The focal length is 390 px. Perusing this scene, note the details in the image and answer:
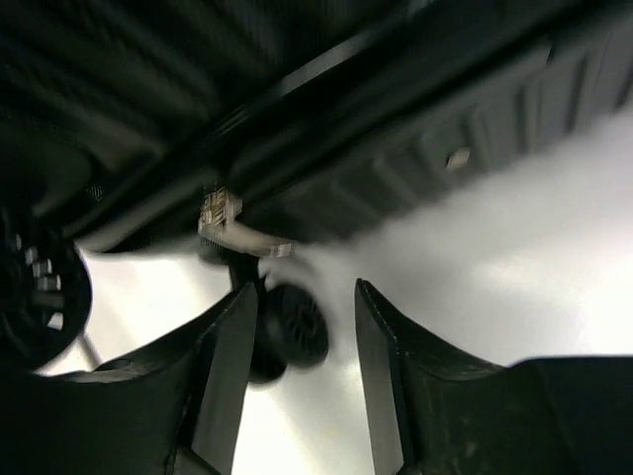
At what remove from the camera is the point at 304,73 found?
119mm

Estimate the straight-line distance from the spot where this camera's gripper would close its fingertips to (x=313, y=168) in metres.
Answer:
0.047

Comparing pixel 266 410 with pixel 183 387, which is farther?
pixel 266 410

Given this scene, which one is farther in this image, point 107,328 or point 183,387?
point 107,328

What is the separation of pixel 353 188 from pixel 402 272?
73 mm

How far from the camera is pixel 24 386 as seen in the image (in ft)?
0.127

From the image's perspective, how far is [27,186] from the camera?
138 millimetres

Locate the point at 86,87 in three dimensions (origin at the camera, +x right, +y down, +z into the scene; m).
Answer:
(-0.067, -0.044, 0.111)

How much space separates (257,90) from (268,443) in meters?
0.211

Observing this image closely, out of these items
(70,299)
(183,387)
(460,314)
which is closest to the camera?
(183,387)

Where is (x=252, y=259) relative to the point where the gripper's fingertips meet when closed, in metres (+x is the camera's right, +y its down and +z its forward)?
(-0.028, -0.009, 0.048)

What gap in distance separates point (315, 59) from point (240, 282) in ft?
0.378

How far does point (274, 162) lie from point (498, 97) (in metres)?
0.085

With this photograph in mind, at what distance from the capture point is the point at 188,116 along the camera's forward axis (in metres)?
0.128

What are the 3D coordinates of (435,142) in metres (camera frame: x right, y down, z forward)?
(0.047, -0.040, 0.157)

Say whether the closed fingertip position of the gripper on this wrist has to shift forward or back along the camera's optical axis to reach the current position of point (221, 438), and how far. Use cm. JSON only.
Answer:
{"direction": "back", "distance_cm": 5.1}

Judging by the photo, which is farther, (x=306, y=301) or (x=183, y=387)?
(x=306, y=301)

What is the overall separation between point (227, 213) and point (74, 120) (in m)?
0.060

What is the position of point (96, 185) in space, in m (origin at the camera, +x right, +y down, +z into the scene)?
(-0.084, -0.021, 0.147)

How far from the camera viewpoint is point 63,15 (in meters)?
0.094

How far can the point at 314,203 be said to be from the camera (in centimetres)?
17.7

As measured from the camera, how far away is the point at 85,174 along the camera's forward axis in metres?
0.141

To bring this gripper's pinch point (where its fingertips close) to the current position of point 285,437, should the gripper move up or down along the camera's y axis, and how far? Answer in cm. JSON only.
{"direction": "down", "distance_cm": 10.1}

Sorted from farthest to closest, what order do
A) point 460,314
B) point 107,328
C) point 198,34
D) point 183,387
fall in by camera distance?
point 107,328 → point 460,314 → point 198,34 → point 183,387

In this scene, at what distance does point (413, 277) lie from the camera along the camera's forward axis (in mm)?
222

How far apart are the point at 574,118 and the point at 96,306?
39.1 cm

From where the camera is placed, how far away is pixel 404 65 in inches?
4.76
